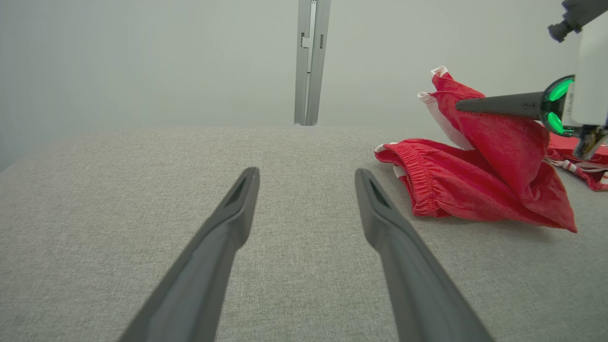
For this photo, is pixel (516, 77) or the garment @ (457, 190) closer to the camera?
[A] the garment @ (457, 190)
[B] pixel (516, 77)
A
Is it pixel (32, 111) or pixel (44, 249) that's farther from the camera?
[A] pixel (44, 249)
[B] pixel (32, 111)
B
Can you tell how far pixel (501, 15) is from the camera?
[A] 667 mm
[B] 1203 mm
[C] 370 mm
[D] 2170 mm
A
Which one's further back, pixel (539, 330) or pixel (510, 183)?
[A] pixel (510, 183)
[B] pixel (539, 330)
A
